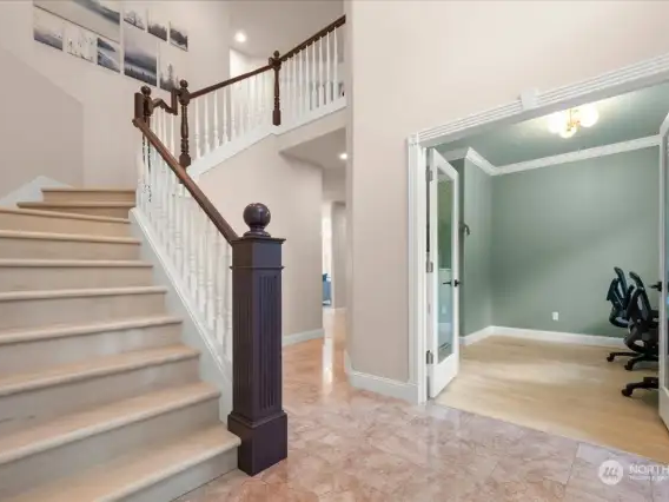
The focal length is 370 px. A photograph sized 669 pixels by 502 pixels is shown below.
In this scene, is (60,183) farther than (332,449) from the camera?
Yes

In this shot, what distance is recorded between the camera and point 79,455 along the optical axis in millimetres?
1562

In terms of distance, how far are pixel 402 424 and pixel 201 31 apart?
5.45 metres

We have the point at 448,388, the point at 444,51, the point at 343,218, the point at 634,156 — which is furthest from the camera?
the point at 343,218

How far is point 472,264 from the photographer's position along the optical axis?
527cm

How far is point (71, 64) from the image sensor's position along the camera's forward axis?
3989 millimetres

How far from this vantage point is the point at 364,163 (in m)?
3.11

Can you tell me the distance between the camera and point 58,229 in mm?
2727

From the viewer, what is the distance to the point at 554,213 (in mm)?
5184

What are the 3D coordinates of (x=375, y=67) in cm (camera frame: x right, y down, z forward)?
(34, -151, 307)

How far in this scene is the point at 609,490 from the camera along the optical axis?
167 cm

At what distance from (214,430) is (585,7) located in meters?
3.04

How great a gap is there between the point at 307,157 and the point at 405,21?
2.46 meters

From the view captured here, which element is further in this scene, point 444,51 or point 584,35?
point 444,51

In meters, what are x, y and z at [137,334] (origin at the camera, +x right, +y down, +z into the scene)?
(-1.12, 0.47, 2.15)

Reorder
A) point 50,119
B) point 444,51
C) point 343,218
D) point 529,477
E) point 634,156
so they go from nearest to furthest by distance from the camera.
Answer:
point 529,477 < point 444,51 < point 50,119 < point 634,156 < point 343,218

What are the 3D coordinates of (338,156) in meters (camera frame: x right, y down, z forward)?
(0.06, -1.29, 5.06)

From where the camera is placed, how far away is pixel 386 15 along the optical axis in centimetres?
298

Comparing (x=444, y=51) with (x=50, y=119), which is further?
(x=50, y=119)

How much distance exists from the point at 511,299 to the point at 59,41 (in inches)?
252

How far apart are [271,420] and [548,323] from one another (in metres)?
4.68

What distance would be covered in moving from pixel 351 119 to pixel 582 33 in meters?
1.73

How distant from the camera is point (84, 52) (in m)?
4.08
